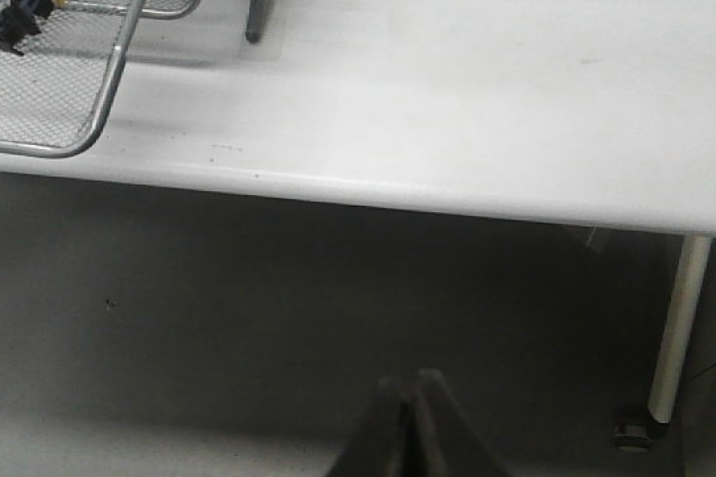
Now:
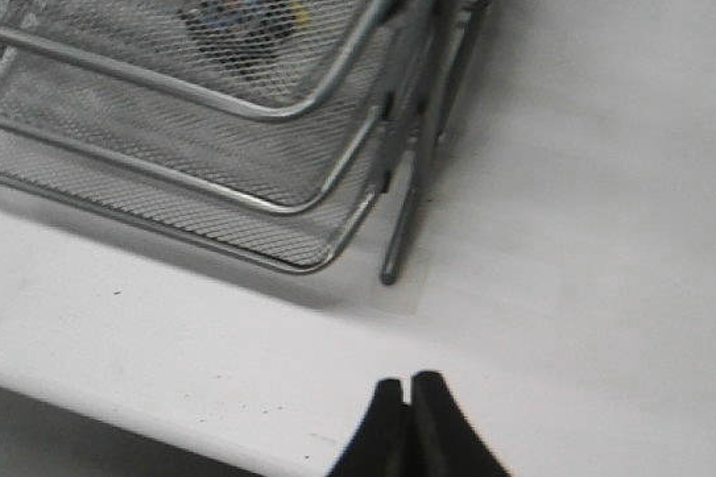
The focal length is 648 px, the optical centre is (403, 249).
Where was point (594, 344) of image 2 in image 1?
[418, 57]
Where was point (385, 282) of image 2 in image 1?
[251, 40]
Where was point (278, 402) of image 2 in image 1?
[181, 130]
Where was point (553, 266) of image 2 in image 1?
[380, 14]
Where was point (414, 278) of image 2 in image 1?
[275, 37]
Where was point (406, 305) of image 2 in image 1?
[271, 54]
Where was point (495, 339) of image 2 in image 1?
[343, 66]
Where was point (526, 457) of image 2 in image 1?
[378, 134]
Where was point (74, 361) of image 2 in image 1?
[8, 129]
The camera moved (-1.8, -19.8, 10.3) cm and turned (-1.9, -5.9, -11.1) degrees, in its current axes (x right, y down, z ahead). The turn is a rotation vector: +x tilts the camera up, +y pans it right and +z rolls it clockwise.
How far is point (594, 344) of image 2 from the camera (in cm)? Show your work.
In image 1: (418, 57)
Lens distortion: small
With the camera's turn undone = (418, 57) rotated by (1.9, 5.9, 11.1) degrees = (525, 44)
Shift in y = 44 - 344 = -300 px
Pixels from centre = 44 - 249 = -205 px
Depth = (focal length * move down - pixels from centre * move ahead) / shift = (648 * (-19.8) - (-205) * 10.3) / (-300) = (-12830.4 - (-2111.5)) / (-300) = -10718.9 / (-300) = 35.7 cm
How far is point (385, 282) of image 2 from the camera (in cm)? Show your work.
In image 1: (251, 40)
Lens distortion: small
With the camera's turn undone = (251, 40) rotated by (1.9, 5.9, 11.1) degrees = (363, 1)
Shift in y = 1 - 282 = -281 px
Pixels from centre = 1 - 249 = -248 px
Depth = (focal length * move down - pixels from centre * move ahead) / shift = (648 * (-19.8) - (-248) * 10.3) / (-281) = (-12830.4 - (-2554.4)) / (-281) = -10276 / (-281) = 36.6 cm
